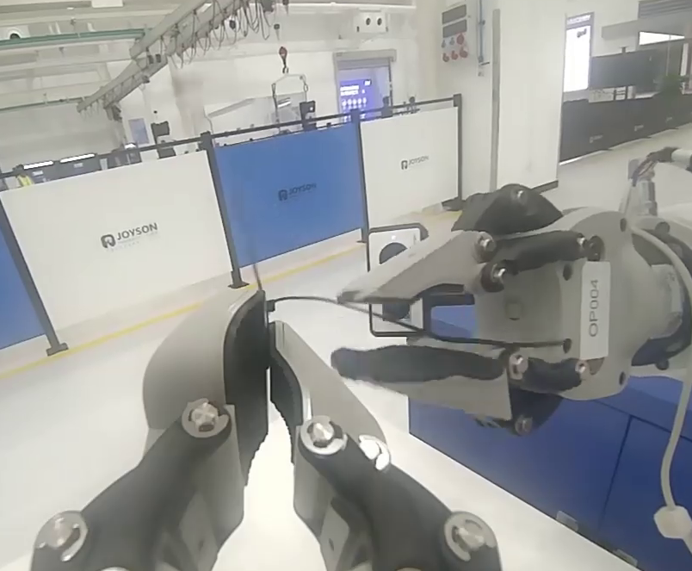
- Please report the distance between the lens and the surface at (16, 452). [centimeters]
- 157.5 centimeters.
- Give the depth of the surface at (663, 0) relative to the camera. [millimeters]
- 5896 millimeters.
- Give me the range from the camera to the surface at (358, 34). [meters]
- 6.569 meters.
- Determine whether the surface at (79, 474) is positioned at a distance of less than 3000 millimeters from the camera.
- Yes.
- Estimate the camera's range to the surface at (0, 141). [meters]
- 5.385 meters.
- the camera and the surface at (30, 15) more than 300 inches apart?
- No.
